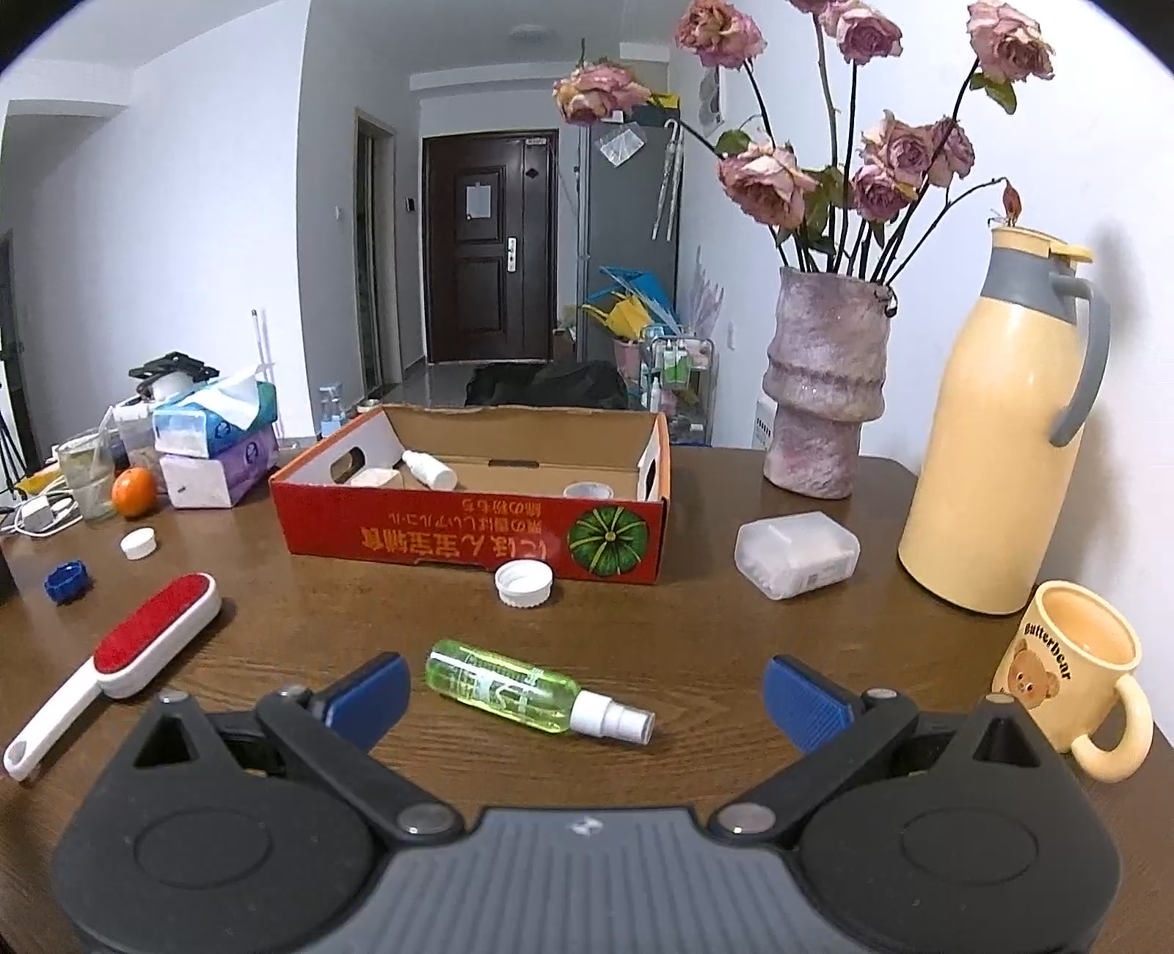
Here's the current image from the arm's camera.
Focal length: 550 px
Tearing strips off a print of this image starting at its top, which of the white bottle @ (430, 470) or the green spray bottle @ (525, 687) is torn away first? The white bottle.
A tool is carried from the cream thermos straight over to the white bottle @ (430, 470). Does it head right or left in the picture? Left.
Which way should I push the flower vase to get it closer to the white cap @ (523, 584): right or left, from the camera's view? Left.
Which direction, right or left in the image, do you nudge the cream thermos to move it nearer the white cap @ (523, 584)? Left.
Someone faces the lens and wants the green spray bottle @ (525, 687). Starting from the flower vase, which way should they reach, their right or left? Right.
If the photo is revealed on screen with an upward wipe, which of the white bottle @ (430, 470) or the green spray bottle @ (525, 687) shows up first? The green spray bottle.
